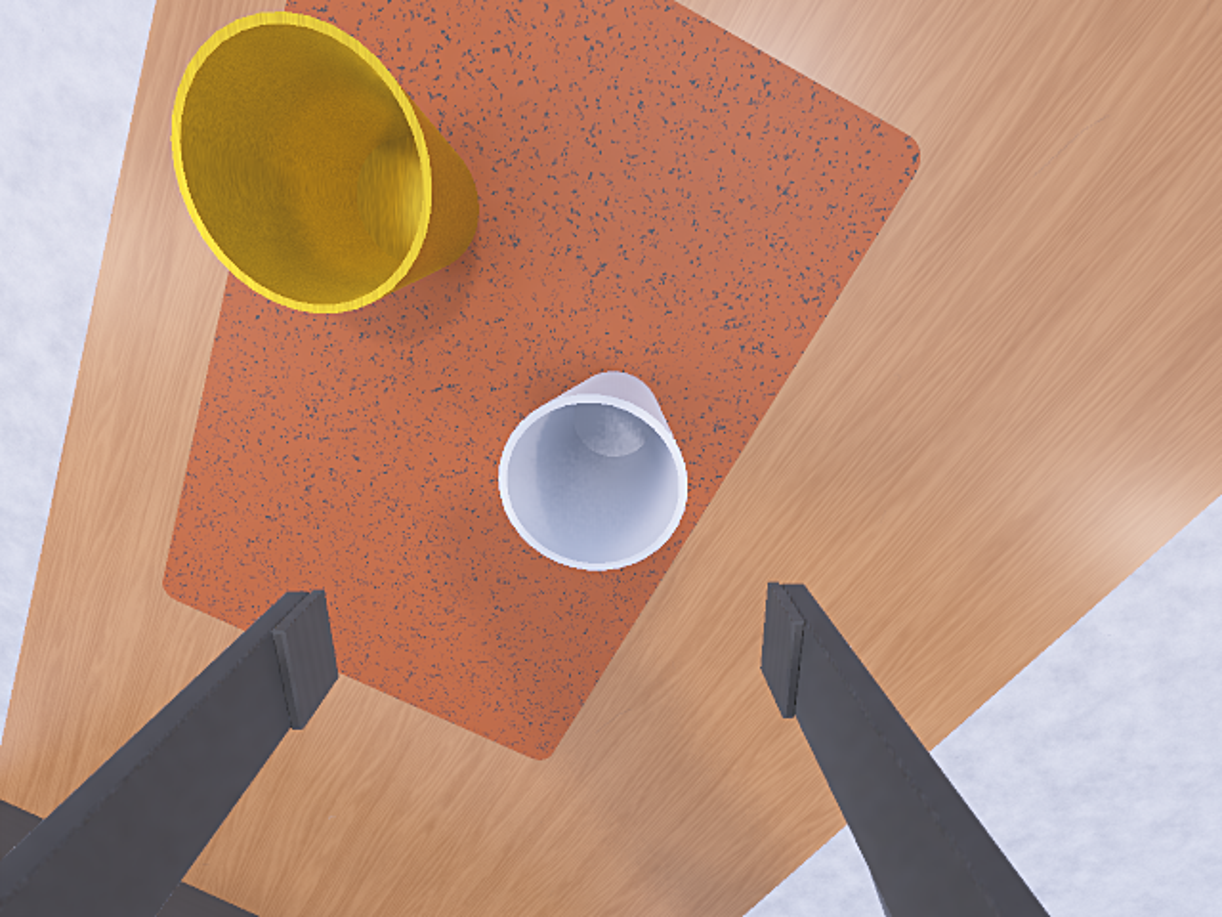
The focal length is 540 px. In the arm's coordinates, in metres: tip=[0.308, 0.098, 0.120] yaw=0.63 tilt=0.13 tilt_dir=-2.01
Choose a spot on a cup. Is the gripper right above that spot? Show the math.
Cup: at (594, 474)
Spot straight below the gripper: (617, 407)
Gap right in the image ≈ -0.009 m
Gap up in the image ≈ -0.029 m
Image right, in the arm's axes = (cos(yaw), sin(yaw)) = (cos(0.63), sin(0.63)) = (0.808, 0.589)
Image up, in the arm's axes = (-sin(yaw), cos(yaw)) = (-0.589, 0.808)
Move = gap right × image right + gap up × image up = -0.009 × (0.808, 0.589) + (-0.029) × (-0.589, 0.808) = (0.010, -0.029) m
New position = tip + move = (0.308, 0.098) + (0.010, -0.029) = (0.318, 0.069) m
Length of the move = √(0.010² + (-0.029)²) = 0.031 m
Lined up (within 0.02 m)? 0.031 ≥ 0.02, so no
